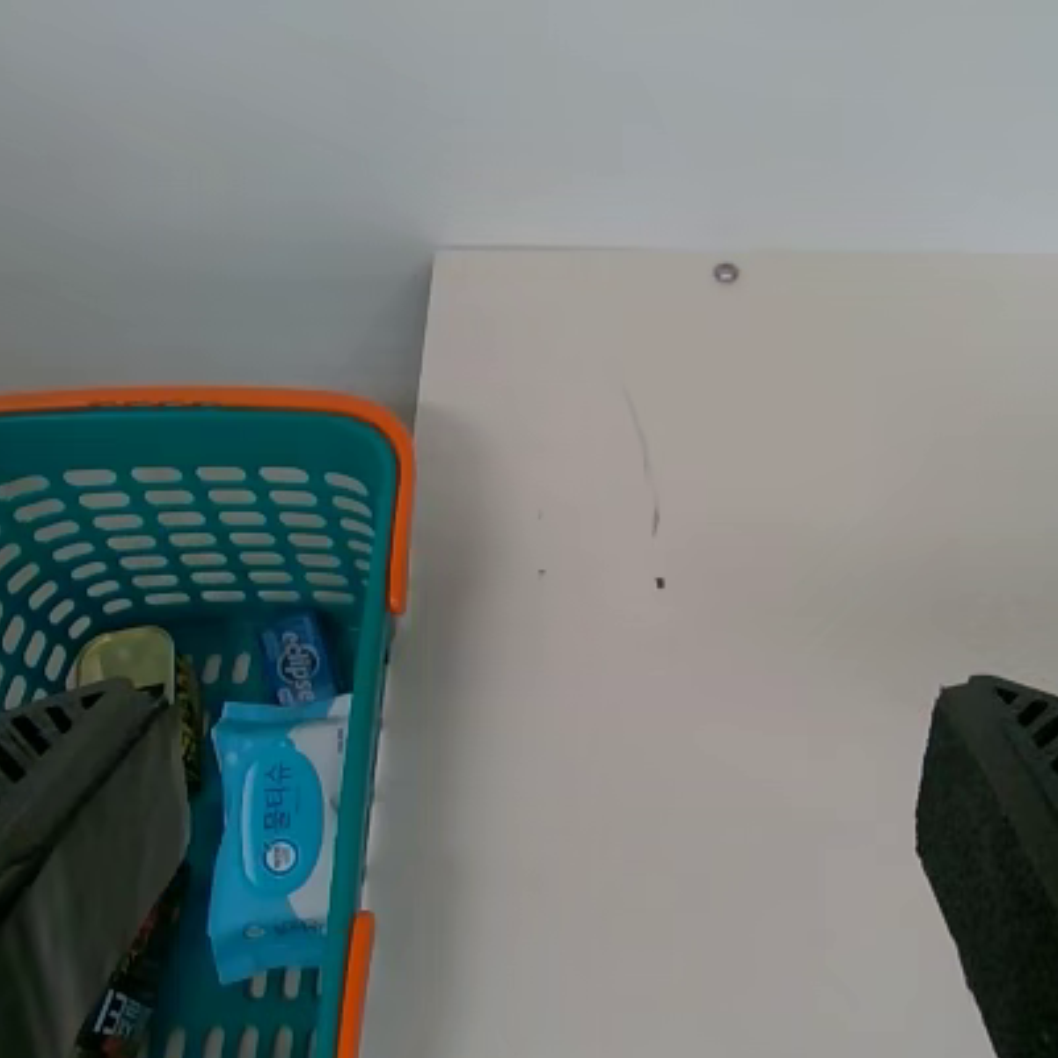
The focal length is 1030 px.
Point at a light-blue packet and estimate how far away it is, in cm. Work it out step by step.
Location: (280, 753)
Edge pixels: (274, 965), (282, 707)
Size in pixels = √((282 − 274)² + (965 − 707)²) = 258 px
True size ≈ 13.9 cm
Distance = focal length × true size / size in pixels = 1030 × 13.9 / 258 = 55.5 cm
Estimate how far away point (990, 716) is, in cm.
10.7
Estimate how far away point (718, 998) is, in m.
0.418
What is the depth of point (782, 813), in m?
0.454
